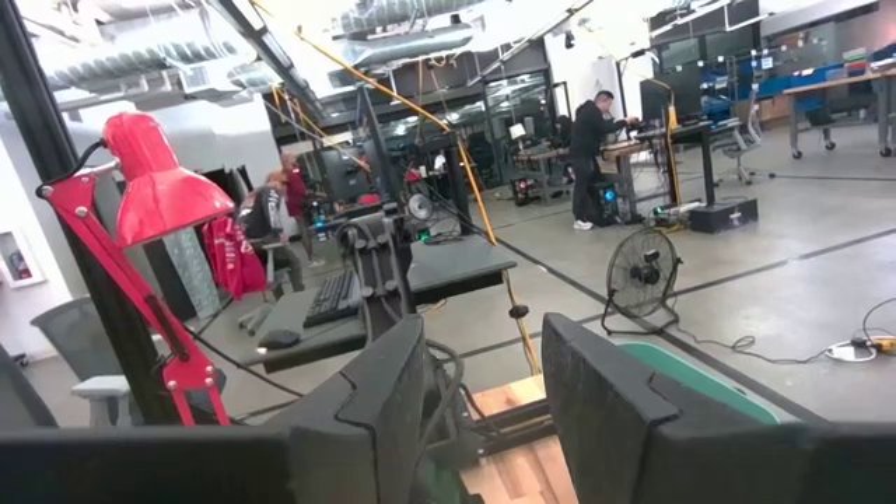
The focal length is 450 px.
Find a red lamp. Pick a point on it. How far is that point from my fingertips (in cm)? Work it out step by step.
Where the fingertips would meet: pixel (488, 331), depth ≈ 10.9 cm
Red lamp: pixel (172, 200), depth ≈ 46.8 cm
Forward = object depth - fingertip depth = 46.8 - 10.9 = 35.9 cm
Right of the fingertips ≈ -29.3 cm
Down from the fingertips ≈ -7.4 cm
Distance = sqrt(forward^2 + right^2 + down^2) = sqrt(35.9^2 + (-29.3)^2 + (-7.4)^2) = 46.9 cm
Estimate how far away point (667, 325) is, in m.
2.713
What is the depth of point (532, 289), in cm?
382.3
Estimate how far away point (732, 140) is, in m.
5.506
